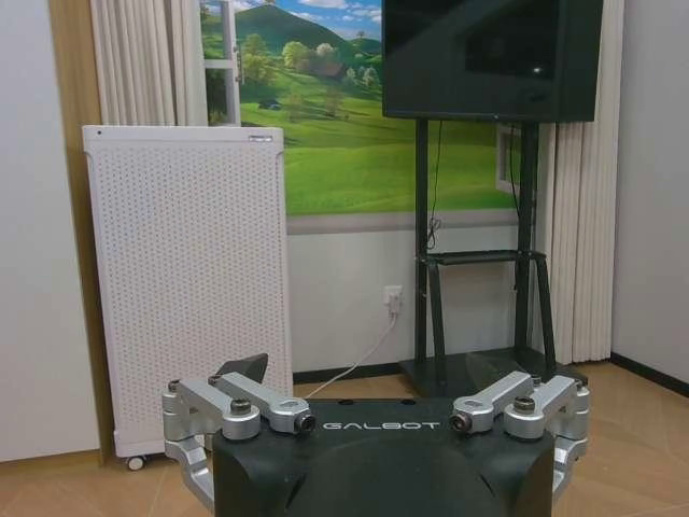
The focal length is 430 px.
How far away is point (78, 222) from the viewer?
1231 millimetres

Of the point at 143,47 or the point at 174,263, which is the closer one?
the point at 174,263

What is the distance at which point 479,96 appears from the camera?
1663 millimetres

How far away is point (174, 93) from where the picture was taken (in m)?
1.53

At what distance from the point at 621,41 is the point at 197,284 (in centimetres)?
206.3

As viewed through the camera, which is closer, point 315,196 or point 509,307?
point 315,196

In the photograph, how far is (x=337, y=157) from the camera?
1.83m

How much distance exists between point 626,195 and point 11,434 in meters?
2.54

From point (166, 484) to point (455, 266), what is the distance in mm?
1455

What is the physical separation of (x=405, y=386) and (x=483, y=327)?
511mm

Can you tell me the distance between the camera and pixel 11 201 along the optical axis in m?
1.16

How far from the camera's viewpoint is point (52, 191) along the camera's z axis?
1185 mm

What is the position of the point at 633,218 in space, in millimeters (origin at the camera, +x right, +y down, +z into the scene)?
(1315, -216, 1930)

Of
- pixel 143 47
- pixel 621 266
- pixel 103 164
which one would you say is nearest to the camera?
pixel 103 164

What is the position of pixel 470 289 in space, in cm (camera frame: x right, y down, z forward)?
(60.0, 11.6, 205.2)

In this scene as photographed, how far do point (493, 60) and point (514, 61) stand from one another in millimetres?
92

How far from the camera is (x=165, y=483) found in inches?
50.14

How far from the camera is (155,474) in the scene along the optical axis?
4.313ft

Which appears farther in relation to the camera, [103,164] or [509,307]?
[509,307]

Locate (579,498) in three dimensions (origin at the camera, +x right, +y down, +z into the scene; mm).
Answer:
(652, 652, 1178)

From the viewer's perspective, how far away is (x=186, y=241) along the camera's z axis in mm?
1257

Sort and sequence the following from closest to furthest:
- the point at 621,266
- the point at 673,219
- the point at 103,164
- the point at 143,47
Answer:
the point at 103,164 < the point at 143,47 < the point at 673,219 < the point at 621,266

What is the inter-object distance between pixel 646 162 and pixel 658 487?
1329 mm
